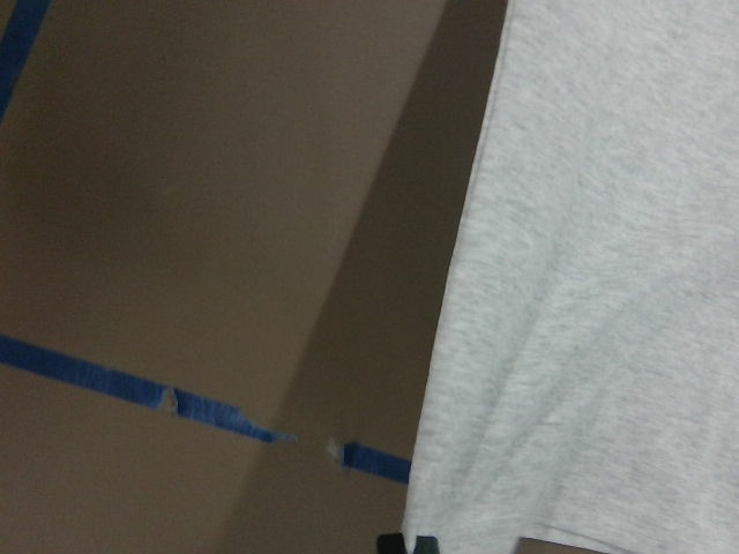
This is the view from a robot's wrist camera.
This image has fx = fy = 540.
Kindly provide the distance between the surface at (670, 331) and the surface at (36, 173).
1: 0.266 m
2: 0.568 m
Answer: 1
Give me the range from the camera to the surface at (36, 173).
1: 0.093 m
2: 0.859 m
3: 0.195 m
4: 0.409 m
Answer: 3
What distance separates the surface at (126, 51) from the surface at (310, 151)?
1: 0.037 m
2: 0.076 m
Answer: 2
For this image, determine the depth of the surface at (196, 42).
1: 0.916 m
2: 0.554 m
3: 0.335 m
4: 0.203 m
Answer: 4
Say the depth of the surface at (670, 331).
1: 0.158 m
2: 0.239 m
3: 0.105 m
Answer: 2
